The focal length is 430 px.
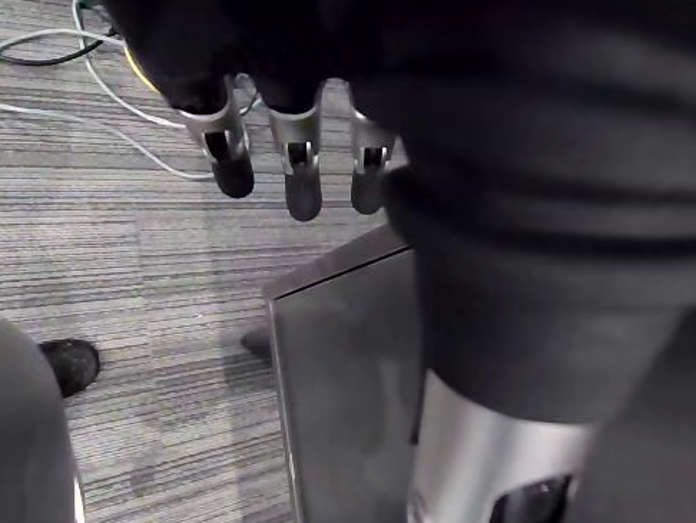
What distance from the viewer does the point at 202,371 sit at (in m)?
0.555

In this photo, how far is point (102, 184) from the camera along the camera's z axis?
55.2cm

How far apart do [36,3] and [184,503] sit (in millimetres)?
655

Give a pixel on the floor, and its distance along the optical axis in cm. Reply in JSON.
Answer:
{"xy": [50, 227], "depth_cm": 52.3}

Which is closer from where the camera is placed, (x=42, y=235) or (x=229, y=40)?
(x=229, y=40)

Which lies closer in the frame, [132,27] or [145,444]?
[132,27]

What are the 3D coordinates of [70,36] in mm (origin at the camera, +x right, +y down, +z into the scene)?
(-361, -293, 574)

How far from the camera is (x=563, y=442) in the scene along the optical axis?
60 mm

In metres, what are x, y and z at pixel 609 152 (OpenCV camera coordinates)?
(0.026, -0.011, 0.043)

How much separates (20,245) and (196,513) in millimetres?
379

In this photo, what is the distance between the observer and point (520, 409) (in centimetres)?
6.0

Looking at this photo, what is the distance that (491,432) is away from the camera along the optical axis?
2.48 inches

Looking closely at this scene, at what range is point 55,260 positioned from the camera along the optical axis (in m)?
0.518

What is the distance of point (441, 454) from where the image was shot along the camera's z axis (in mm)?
71

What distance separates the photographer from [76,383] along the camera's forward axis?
48.1 centimetres

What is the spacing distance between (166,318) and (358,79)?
1.812 ft

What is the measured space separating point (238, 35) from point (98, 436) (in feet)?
1.851

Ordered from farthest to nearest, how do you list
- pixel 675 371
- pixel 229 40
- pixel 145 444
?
pixel 145 444
pixel 675 371
pixel 229 40
